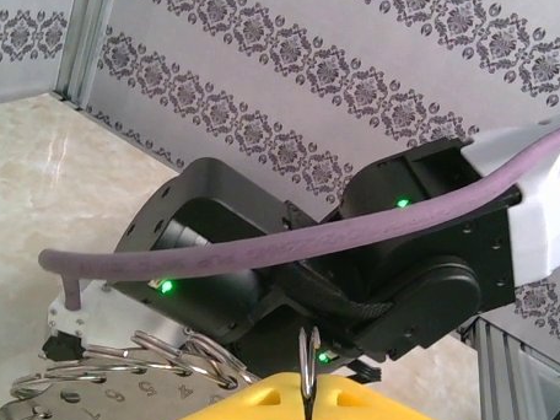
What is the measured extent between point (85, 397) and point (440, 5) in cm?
58.2

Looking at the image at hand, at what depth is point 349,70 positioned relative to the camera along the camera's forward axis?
65.3 centimetres

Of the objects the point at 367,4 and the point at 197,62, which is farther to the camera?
the point at 197,62

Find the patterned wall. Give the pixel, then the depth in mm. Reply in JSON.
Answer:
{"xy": [412, 26], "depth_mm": 608}

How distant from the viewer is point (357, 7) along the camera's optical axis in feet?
2.042

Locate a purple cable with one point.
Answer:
(290, 248)

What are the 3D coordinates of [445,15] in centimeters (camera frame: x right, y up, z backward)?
(20.4, 24.0, -59.1)

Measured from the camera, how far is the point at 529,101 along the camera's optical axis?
1.936 ft

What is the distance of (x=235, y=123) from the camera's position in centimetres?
73.4

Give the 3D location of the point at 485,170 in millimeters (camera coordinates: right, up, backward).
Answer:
(83, 16, -192)

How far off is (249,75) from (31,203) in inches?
13.46

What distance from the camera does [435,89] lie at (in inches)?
24.52

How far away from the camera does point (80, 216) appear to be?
524 mm

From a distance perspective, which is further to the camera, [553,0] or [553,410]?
[553,410]

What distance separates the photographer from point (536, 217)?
188 mm

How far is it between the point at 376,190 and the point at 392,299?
47mm

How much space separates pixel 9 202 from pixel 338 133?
16.32 inches

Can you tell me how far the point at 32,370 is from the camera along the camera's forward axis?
36.0cm

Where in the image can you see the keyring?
(310, 369)

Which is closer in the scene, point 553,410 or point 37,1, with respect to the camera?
point 553,410
